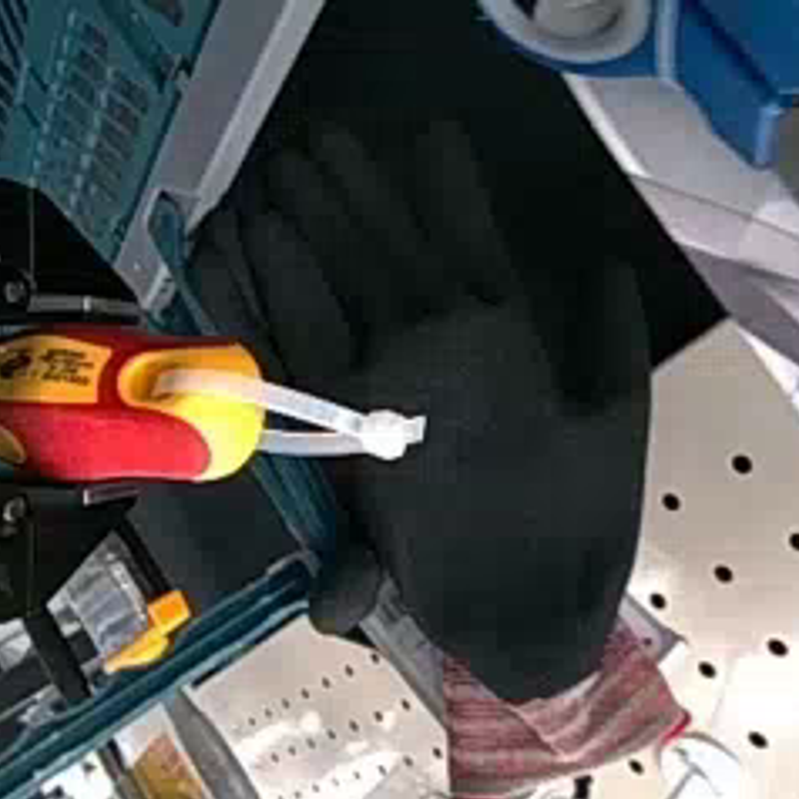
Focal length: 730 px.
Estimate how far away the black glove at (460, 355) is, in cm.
23.5
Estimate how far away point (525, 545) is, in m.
0.228
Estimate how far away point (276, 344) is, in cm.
22.6
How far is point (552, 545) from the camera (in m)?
0.227
